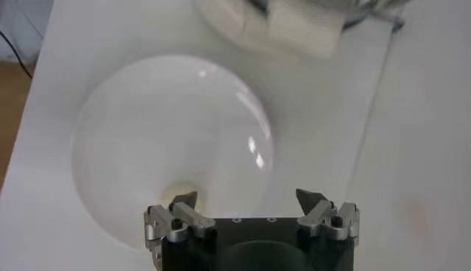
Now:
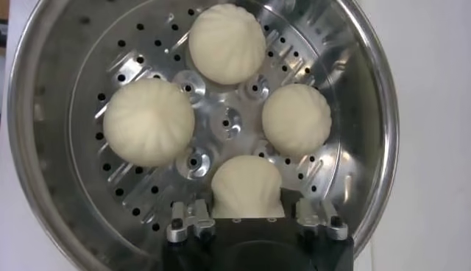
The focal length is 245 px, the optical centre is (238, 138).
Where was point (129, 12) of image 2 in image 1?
out of view
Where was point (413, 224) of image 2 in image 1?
[411, 104]
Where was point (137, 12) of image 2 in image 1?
out of view
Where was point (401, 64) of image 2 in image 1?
out of view
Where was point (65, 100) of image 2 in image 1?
out of view
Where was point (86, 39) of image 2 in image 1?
out of view
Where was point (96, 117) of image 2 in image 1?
out of view
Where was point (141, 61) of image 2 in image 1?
out of view
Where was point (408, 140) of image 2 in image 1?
[433, 35]
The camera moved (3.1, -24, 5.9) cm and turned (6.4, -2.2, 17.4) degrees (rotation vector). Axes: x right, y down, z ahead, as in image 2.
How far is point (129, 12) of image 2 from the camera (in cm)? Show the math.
In image 1: out of view, so can't triangulate
Depth by eye ≈ 23.0 cm
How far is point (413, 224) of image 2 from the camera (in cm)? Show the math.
In image 1: (411, 104)
Lens distortion: small
Without the rotation = (411, 104) rotated by (-6.4, 2.2, -17.4) degrees = (407, 79)
Shift in y = 79 - 224 = -145 px
Pixels from centre = 79 - 138 = -59 px
Depth = (focal length * move down - pixels from centre * move ahead) / shift = (245 * (-24) - (-59) * 5.9) / (-145) = (-5880 - (-348.1)) / (-145) = -5531.9 / (-145) = 38.2 cm
